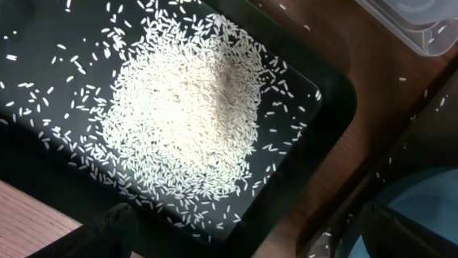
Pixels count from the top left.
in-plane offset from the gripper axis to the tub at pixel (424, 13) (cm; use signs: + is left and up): (-14, 6)
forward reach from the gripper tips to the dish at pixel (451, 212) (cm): 11
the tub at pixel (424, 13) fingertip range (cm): 22
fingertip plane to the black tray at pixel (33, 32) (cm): 13
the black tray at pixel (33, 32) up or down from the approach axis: up
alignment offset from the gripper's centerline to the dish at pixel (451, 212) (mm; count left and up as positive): (-192, -110)
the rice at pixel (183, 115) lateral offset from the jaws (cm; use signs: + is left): 5
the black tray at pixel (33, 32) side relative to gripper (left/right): left
